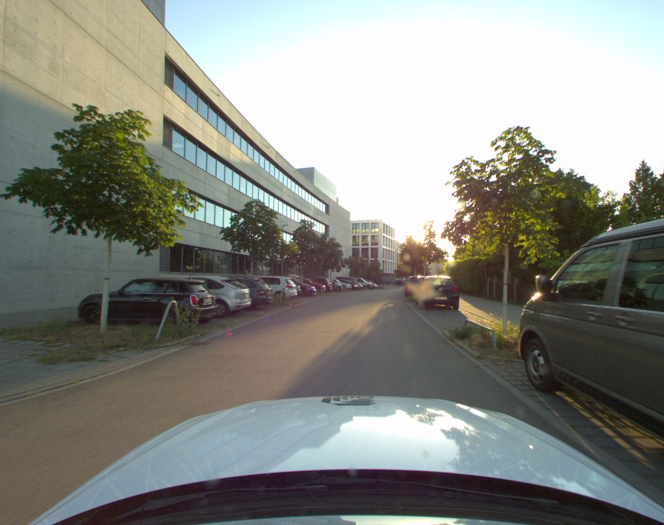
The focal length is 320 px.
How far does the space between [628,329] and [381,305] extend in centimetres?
1321

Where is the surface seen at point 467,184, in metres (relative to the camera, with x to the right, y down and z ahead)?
(2.80, -1.59, 6.60)

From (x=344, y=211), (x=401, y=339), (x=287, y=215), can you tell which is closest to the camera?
(x=401, y=339)

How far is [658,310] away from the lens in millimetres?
2269

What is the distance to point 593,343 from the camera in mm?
2904

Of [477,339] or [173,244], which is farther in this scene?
[173,244]

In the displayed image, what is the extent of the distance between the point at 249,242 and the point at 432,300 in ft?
31.5

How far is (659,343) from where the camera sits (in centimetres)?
226

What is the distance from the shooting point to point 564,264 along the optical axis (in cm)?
369

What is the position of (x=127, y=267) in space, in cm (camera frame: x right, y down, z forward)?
(-975, 26, 1577)

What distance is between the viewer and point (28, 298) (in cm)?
1143

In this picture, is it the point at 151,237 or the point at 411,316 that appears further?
the point at 411,316

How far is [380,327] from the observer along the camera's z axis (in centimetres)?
922

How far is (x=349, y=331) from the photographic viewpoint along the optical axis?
8569 mm

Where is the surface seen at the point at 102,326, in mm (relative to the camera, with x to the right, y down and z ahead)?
(-5657, 1575, 8128)

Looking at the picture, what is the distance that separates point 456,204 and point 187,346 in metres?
6.98

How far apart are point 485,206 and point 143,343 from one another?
776 centimetres

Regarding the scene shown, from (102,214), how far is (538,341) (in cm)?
897

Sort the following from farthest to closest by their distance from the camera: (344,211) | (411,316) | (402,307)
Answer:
(344,211), (402,307), (411,316)

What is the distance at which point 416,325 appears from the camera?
949cm

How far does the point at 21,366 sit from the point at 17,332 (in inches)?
123

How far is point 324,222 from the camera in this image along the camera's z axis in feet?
171

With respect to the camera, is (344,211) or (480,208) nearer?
(480,208)
